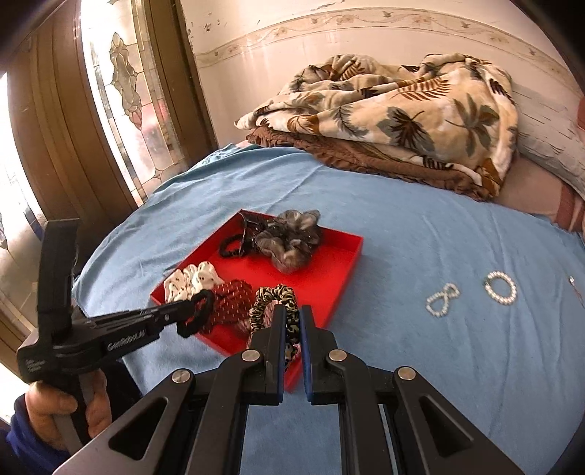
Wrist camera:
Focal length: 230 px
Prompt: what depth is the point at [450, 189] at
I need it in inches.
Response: About 17.7 inches.

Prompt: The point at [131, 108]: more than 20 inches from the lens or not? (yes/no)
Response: Yes.

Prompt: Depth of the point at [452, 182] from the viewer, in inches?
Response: About 16.9 inches.

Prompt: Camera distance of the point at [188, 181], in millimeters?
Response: About 662 millimeters.

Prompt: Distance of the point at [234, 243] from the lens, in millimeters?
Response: About 387 millimeters.

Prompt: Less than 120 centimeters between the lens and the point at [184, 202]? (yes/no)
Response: Yes.

